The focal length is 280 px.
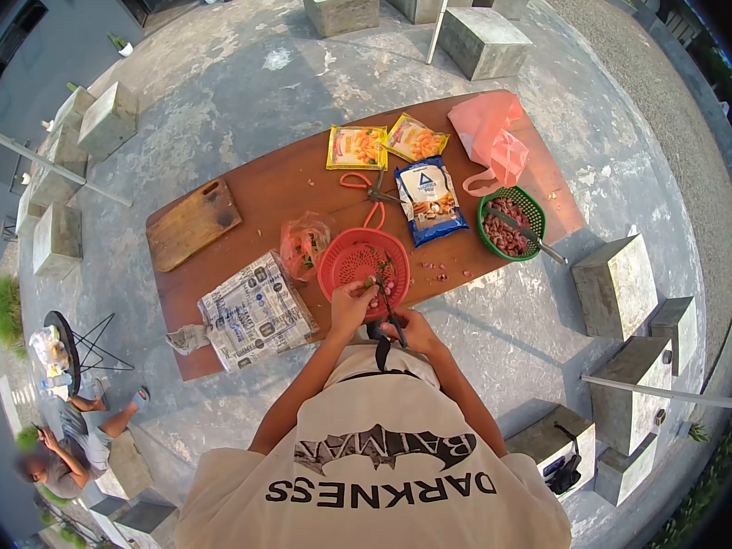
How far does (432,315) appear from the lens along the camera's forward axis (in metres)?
1.493

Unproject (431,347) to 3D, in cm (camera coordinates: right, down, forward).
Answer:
(13.2, 14.6, 54.2)

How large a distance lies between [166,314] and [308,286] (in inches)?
20.55

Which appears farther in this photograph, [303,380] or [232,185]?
[232,185]

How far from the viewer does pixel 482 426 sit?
0.416 meters

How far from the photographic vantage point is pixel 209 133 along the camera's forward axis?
1601 mm

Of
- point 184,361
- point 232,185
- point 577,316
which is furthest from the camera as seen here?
point 577,316

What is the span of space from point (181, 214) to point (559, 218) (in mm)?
1275

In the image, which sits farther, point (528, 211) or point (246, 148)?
point (246, 148)

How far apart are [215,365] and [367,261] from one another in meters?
0.567

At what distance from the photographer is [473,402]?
464 millimetres

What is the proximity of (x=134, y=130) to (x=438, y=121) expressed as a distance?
2553mm

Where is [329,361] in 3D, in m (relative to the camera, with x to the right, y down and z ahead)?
(-0.066, 0.161, 0.498)

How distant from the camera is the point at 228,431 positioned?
1.454m

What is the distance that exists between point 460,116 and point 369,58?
1453 millimetres

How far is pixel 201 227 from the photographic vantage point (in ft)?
2.508

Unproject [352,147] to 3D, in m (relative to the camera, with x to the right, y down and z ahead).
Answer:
(-0.037, -0.387, 0.793)

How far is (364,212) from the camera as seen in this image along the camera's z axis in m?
0.795

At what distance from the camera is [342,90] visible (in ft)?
5.306

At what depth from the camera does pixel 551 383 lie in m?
1.493

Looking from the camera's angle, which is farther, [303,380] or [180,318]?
[180,318]

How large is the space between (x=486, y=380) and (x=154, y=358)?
2.178 m

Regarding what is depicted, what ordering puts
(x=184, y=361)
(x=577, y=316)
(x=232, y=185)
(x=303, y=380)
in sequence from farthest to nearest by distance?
(x=577, y=316) → (x=232, y=185) → (x=184, y=361) → (x=303, y=380)
